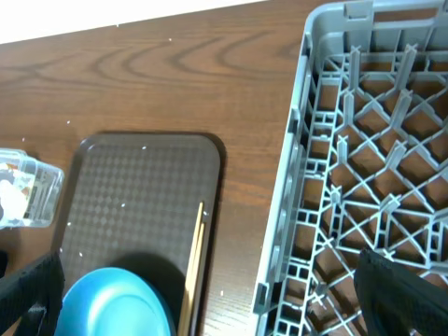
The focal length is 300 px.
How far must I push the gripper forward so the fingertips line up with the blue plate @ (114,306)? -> 10.1 inches
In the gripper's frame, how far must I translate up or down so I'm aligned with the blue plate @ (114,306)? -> down 12.4 inches
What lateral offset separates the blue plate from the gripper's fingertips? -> left 5.9 inches
